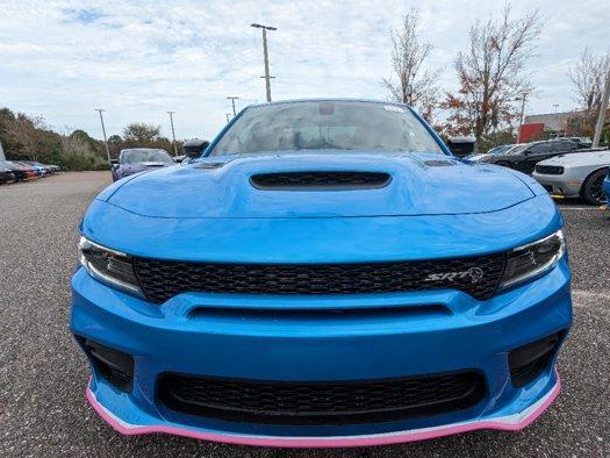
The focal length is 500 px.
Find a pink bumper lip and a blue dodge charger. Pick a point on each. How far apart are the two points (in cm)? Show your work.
Pink bumper lip: at (337, 441), depth: about 182.1 cm
Blue dodge charger: at (322, 285), depth: about 178.6 cm
Gap in the image plane: about 57.1 cm
Depth gap = 182.1 - 178.6 = 3.5 cm
Distance = sqrt(gap in the image plane^2 + depth gap^2) = sqrt(57.1^2 + 3.5^2) = 57.2 cm
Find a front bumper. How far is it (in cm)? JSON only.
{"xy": [322, 357], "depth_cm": 171.4}
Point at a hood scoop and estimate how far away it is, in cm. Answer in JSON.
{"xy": [321, 180], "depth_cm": 222.6}
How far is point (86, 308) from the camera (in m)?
1.97
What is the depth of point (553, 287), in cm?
197.3
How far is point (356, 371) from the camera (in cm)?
173.4
